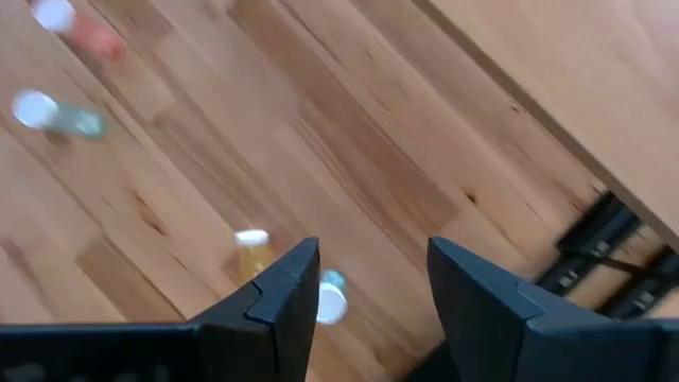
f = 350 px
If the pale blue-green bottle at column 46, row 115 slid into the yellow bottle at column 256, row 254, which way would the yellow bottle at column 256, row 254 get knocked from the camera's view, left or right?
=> right
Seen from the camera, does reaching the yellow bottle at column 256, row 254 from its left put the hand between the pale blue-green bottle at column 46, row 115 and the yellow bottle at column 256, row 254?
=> yes
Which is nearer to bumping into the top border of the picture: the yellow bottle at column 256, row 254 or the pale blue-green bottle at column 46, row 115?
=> the pale blue-green bottle
